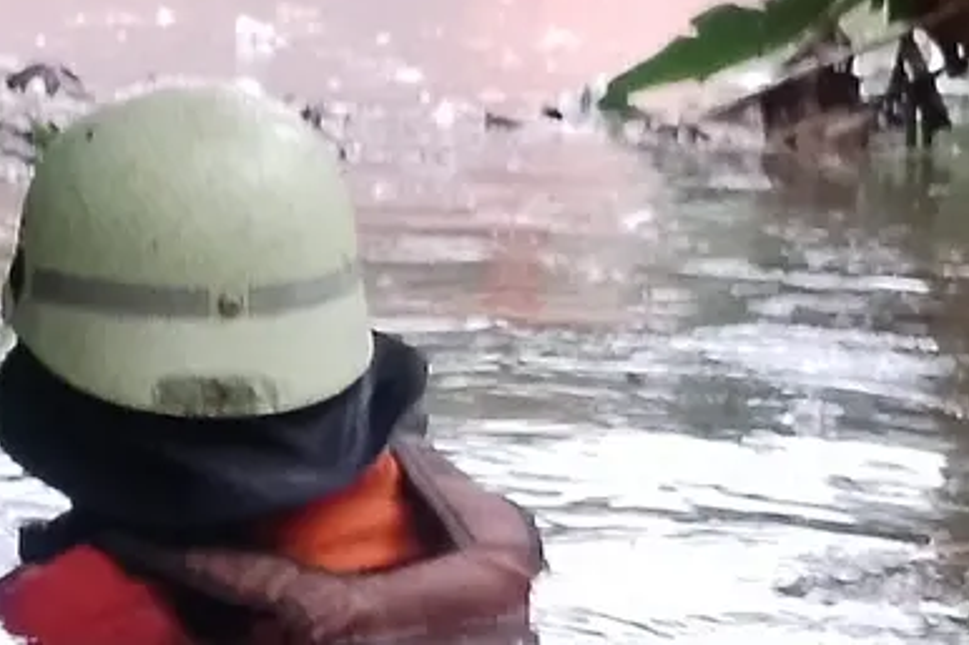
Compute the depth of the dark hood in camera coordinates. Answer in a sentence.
The dark hood has a depth from the camera of 2.37 m.
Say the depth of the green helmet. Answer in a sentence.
Measured from the camera, the green helmet is 2.36 m away.
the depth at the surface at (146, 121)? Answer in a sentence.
Looking through the camera, the surface at (146, 121) is about 2.39 m away.
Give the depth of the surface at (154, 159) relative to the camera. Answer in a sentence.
In this image, the depth of the surface at (154, 159) is roughly 2.37 m.
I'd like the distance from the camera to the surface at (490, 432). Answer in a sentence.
The depth at the surface at (490, 432) is 2.94 m.
